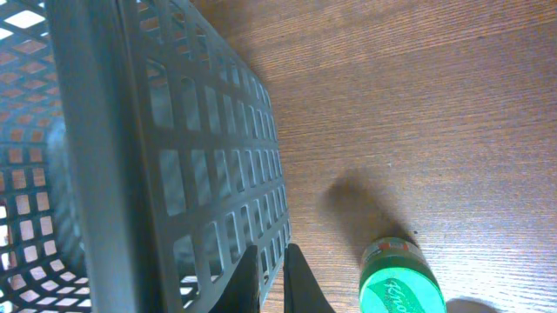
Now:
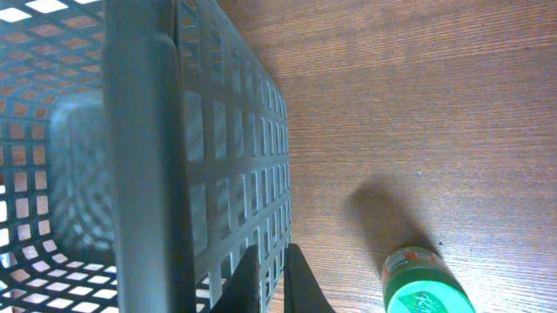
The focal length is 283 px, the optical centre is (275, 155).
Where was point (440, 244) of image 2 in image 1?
[415, 233]
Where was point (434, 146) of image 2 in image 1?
[402, 138]
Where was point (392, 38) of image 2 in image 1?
[354, 37]
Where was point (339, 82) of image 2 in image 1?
[307, 82]
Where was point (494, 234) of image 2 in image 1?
[466, 219]
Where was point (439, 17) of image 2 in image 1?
[396, 14]
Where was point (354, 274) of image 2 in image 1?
[336, 268]
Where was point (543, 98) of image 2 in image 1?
[499, 84]
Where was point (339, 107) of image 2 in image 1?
[309, 107]
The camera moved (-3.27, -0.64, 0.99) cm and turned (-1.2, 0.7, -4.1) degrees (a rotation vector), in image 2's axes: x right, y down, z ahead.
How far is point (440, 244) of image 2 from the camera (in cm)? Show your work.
In image 1: (415, 233)
Lens distortion: small
Without the rotation = (415, 233) rotated by (1.2, -0.7, 4.1) degrees = (404, 236)
Disparity in x = 404 - 440 = -36 px
Pixels from centre = 404 - 275 = 129 px
Depth = (focal length · move right - pixels from centre · move ahead) / disparity = (283 · (-3.27) - 129 · 0.99) / (-36) = (-925.41 - 127.71) / (-36) = -1053.12 / (-36) = 29.3 cm
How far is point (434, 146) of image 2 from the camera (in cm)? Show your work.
In image 1: (402, 138)
Lens distortion: small
Without the rotation = (402, 138) rotated by (1.2, -0.7, 4.1) degrees = (399, 141)
Disparity in x = 399 - 434 = -35 px
Pixels from centre = 399 - 275 = 124 px
Depth = (focal length · move right - pixels from centre · move ahead) / disparity = (283 · (-3.27) - 124 · 0.99) / (-35) = (-925.41 - 122.76) / (-35) = -1048.17 / (-35) = 29.9 cm
